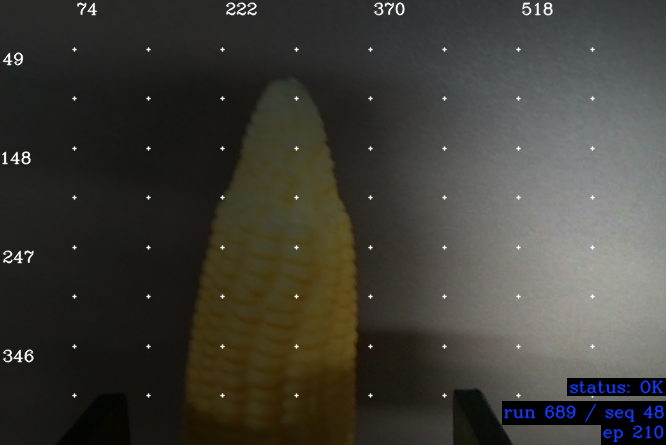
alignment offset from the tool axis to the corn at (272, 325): left: 0 cm, up: 3 cm
